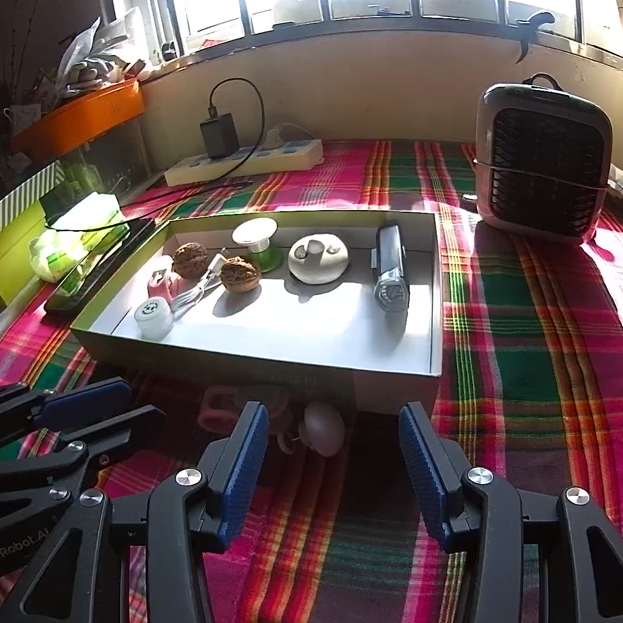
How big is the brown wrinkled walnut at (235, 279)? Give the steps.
Actual size: about 2.6 cm
Opposite edges: (226, 289), (251, 264)
Size in the image = sqrt((251 - 226)^2 + (289 - 264)^2) = 35 px
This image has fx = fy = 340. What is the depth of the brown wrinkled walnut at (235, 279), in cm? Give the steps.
Distance = focal length * actual size / size in the image = 340 * 2.6 / 35 = 25.3 cm
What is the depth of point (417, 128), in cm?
48.0
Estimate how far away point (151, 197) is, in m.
0.463
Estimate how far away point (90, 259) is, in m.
0.351
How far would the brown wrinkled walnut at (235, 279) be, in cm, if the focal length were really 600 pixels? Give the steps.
Distance = focal length * actual size / size in the image = 600 * 2.6 / 35 = 44.6 cm
